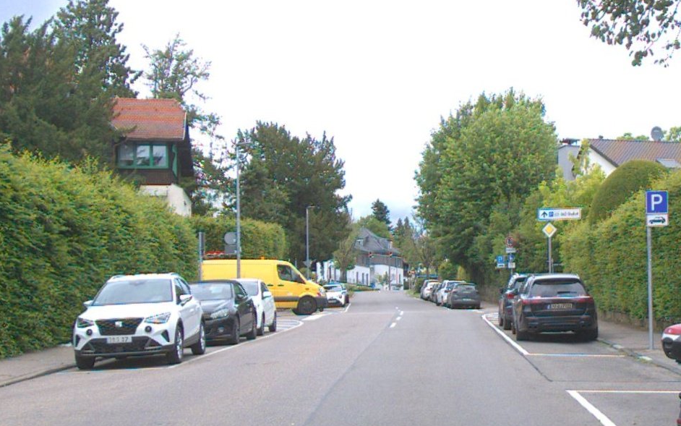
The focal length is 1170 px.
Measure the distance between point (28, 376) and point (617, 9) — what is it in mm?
12203

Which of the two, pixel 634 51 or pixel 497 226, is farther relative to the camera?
pixel 497 226

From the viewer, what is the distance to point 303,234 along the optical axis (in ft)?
264

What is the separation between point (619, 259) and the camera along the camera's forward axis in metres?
32.7

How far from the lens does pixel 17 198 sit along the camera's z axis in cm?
2411

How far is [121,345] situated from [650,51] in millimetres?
12717

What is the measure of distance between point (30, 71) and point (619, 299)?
3344 cm

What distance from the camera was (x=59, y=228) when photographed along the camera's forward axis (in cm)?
2582

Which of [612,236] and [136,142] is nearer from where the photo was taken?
[612,236]

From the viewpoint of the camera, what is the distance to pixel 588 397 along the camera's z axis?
46.6 ft

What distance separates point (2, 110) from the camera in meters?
54.2

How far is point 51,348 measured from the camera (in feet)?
83.5

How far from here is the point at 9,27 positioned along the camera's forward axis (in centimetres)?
5727

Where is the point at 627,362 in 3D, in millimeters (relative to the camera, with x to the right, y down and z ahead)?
(4928, 2450, 19666)

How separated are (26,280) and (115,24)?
60.3m

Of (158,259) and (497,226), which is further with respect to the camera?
(497,226)

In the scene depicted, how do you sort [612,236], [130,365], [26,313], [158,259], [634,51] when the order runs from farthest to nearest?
[158,259]
[612,236]
[26,313]
[130,365]
[634,51]

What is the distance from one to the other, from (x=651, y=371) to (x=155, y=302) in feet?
27.8

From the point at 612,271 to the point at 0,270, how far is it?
18.8 metres

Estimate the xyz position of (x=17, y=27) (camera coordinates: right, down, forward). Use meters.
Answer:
(-15.22, -8.33, 57.80)

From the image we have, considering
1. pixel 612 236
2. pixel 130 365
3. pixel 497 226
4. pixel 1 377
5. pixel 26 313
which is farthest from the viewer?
pixel 497 226

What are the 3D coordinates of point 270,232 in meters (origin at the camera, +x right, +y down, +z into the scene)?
(-3.97, 1.07, 67.67)

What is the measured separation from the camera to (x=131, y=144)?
68897 millimetres
